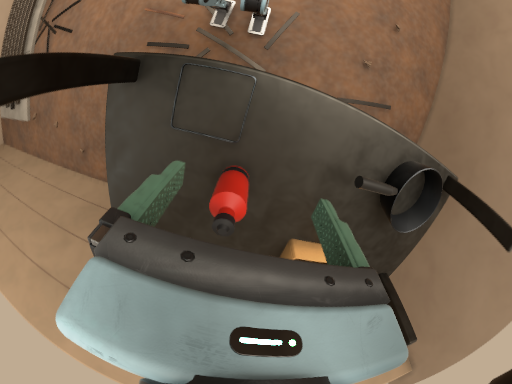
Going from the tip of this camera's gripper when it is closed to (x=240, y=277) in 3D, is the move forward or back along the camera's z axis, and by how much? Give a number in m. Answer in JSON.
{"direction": "back", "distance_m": 0.097}

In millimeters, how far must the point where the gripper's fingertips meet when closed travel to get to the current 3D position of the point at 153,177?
75

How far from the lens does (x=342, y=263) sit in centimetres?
10.2

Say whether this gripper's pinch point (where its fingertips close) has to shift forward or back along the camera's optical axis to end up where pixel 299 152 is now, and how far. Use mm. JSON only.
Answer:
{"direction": "forward", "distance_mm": 214}

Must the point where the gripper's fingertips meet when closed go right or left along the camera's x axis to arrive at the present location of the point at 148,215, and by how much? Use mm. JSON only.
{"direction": "left", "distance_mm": 53}

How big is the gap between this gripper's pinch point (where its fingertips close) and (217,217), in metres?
0.123

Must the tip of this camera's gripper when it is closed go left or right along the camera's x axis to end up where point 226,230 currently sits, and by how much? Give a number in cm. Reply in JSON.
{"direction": "left", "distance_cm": 3.7}

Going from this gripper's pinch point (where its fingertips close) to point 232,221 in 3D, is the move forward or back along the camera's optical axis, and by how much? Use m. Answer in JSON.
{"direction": "forward", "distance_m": 0.108}

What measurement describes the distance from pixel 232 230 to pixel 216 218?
0.028 meters

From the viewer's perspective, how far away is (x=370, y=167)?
1.238 feet

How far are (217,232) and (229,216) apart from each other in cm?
2.9

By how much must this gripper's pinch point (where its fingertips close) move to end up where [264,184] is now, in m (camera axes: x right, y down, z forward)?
(0.020, -0.015, 0.249)

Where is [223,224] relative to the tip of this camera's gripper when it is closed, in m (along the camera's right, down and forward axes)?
(-0.041, 0.044, 0.103)

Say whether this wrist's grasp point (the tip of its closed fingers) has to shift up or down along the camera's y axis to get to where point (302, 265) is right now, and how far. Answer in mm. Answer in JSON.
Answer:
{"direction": "down", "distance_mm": 28}

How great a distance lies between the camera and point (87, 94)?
95.1 cm

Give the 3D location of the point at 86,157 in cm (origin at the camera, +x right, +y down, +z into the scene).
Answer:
(-145.6, -29.6, 120.4)

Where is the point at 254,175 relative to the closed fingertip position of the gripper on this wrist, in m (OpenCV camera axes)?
(0.000, -0.033, 0.239)

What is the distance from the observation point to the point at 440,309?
60.5 cm

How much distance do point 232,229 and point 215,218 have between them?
0.028 metres

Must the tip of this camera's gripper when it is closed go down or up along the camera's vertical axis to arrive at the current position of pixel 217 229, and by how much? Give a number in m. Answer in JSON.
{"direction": "down", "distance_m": 0.051}
